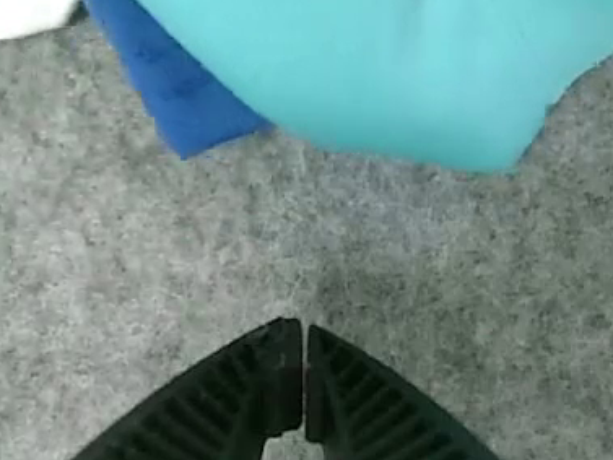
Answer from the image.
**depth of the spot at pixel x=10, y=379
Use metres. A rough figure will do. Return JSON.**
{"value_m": 0.14}

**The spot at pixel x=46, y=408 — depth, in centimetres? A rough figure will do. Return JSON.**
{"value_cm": 14}

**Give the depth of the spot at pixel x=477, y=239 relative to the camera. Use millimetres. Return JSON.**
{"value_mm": 137}

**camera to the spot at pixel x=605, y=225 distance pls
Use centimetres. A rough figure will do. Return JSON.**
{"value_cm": 13}

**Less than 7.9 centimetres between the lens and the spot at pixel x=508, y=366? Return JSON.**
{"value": false}

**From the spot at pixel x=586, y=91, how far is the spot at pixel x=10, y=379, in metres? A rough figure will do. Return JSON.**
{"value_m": 0.12}

